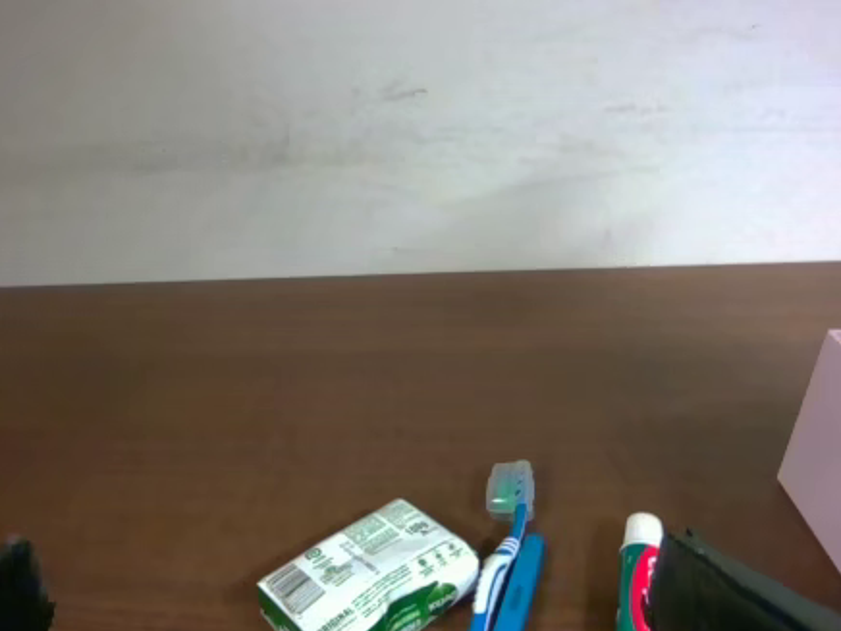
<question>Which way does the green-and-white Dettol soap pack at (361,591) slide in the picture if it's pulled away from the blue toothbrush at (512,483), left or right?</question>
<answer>left</answer>
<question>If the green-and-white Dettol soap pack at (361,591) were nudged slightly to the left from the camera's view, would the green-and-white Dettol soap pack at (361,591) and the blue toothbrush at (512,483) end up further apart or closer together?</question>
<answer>further apart</answer>
